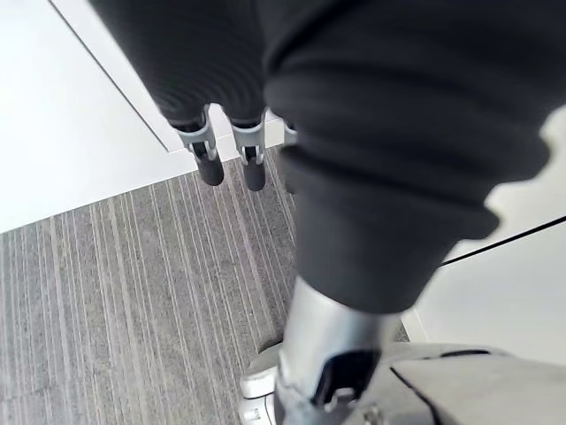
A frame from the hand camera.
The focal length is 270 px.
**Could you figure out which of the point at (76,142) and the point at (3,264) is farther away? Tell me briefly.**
I'd go with the point at (3,264).

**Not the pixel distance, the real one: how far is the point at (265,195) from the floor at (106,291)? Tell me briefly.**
It's about 42.5 centimeters.

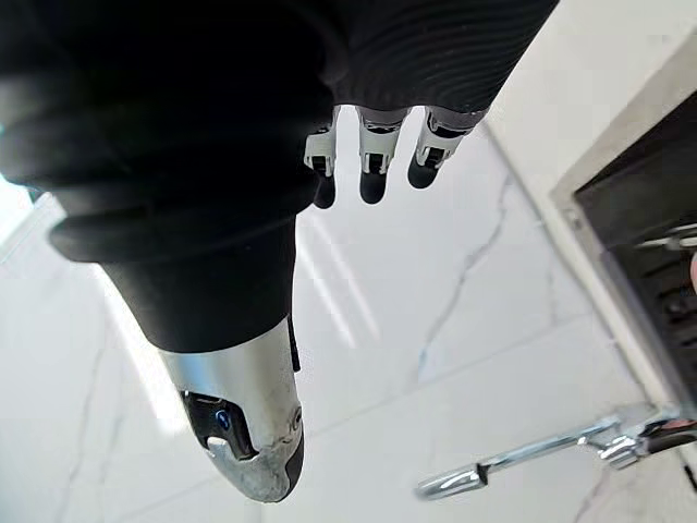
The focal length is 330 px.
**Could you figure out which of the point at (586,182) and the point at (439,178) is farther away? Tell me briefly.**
I'd go with the point at (439,178).

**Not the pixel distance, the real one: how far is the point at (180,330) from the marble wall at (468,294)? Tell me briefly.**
It's about 56.0 centimeters.

